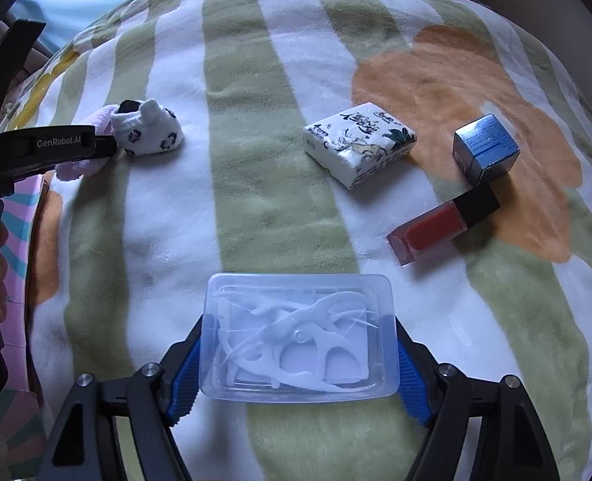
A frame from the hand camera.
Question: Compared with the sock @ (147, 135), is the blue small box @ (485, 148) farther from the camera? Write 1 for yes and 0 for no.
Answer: 0

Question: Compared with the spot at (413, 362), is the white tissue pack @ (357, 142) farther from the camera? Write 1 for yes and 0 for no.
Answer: 1

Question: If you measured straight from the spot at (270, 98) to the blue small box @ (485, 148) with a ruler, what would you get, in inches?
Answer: 6.3 in

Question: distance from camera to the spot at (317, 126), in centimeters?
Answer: 14.1 cm

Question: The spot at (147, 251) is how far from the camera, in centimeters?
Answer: 13.7 cm

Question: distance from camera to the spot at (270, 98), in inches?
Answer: 6.9 in

